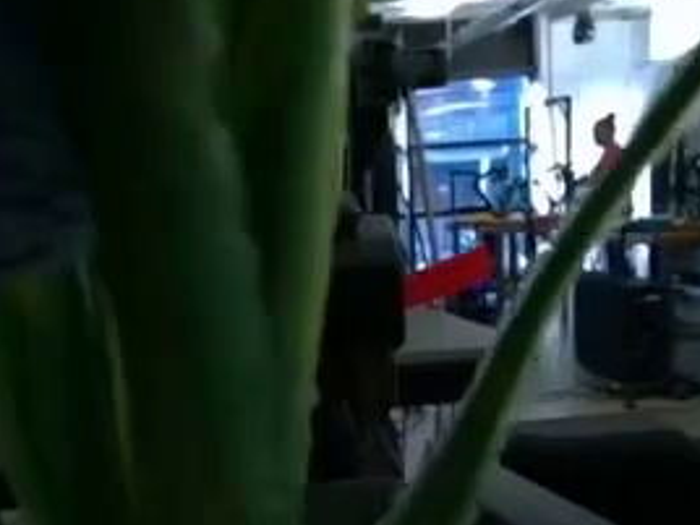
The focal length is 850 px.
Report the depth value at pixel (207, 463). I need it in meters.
0.064
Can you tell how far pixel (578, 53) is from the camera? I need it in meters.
5.079
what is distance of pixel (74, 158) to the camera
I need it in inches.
2.3
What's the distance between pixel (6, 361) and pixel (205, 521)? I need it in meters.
0.021
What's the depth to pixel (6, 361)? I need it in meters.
0.066
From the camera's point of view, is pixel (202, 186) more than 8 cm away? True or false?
False.
